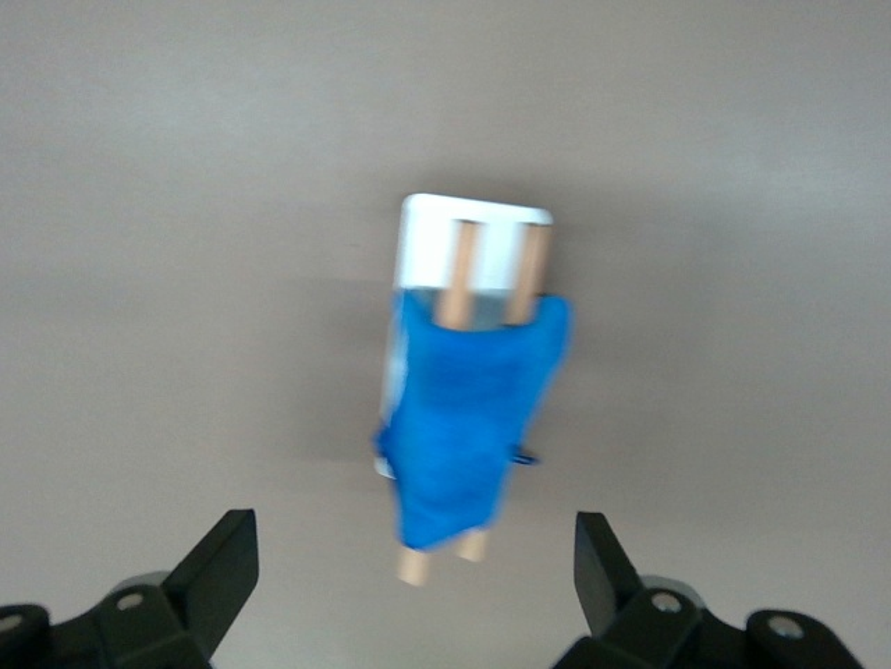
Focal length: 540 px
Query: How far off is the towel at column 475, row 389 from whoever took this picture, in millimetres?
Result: I'd say 321 millimeters.
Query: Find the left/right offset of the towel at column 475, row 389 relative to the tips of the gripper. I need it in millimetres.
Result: My estimate is 25 millimeters to the right.
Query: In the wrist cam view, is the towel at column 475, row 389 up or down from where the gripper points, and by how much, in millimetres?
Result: Looks like 19 millimeters up.
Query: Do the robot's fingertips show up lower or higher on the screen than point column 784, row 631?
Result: The robot's fingertips are higher in the 2D image.
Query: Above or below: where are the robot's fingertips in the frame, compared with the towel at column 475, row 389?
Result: In the frame, the robot's fingertips are below the towel at column 475, row 389.
